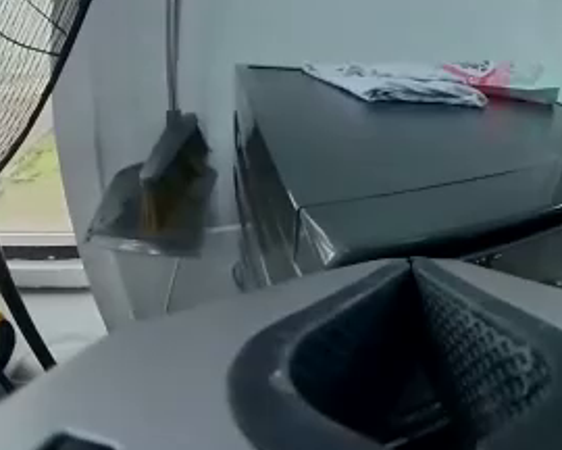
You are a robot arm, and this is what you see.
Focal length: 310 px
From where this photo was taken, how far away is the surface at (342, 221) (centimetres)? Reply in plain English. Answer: The distance from the camera to the surface at (342, 221) is 13.9 centimetres.
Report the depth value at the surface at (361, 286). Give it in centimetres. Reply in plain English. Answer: Relative to the camera, the surface at (361, 286) sits at a depth of 10.2 centimetres.
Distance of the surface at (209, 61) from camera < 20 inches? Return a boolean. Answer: false
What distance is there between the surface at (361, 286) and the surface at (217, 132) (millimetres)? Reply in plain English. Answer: The estimated distance from the surface at (217, 132) to the surface at (361, 286) is 777 millimetres.
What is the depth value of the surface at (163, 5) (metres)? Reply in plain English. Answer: From where the picture was taken, the surface at (163, 5) is about 0.612 metres away.
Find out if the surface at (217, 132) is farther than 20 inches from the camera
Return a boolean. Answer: true
